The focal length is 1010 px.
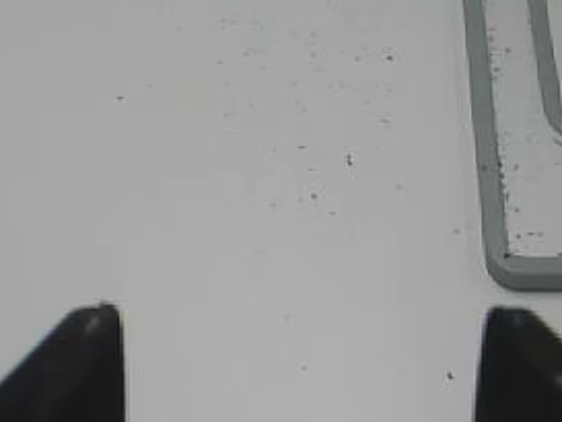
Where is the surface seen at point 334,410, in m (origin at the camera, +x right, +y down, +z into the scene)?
(0.018, 0.068, 0.355)

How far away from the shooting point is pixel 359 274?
1.253 feet

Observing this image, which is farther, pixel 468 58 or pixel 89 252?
pixel 468 58

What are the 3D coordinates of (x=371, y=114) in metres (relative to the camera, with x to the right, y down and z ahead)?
(0.038, -0.041, 0.422)

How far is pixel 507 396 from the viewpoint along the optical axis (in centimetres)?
10.7

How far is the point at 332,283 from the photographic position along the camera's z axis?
381mm

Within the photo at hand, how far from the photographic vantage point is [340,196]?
1.317 ft

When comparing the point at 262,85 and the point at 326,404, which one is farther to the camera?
the point at 262,85

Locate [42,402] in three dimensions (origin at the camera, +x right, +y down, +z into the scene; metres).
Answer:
(-0.022, 0.017, 0.095)

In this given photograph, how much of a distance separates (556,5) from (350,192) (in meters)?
0.133

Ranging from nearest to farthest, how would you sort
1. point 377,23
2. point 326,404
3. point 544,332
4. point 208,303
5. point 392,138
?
1. point 544,332
2. point 326,404
3. point 208,303
4. point 392,138
5. point 377,23

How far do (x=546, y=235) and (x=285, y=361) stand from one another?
0.350 feet

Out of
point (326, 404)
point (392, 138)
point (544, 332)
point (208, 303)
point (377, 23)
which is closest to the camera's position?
point (544, 332)

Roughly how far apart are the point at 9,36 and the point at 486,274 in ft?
0.808

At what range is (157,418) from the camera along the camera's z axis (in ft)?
1.181

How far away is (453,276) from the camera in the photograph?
378 millimetres

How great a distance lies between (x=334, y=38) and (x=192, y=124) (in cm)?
7.6

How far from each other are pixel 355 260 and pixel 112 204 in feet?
0.334

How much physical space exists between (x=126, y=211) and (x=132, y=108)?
0.053 m

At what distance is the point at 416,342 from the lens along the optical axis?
36.5 centimetres

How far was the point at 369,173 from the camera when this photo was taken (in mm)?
405

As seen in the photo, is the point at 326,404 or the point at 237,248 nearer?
the point at 326,404

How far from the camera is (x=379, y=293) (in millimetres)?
377
